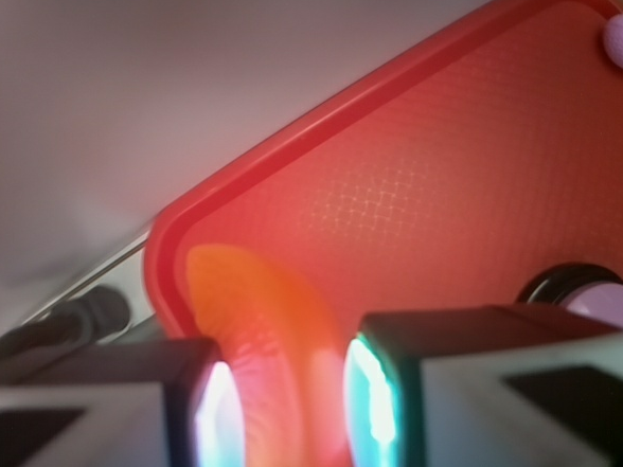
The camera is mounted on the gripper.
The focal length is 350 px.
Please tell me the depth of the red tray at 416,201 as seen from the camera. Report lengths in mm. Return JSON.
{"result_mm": 232}
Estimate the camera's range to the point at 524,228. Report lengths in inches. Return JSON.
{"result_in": 9.0}
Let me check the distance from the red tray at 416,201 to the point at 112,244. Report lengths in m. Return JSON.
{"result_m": 0.212}
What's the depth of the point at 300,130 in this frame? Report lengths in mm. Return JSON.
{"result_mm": 231}
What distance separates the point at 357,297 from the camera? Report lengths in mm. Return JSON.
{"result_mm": 235}
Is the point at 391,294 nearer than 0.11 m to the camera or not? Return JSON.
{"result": false}
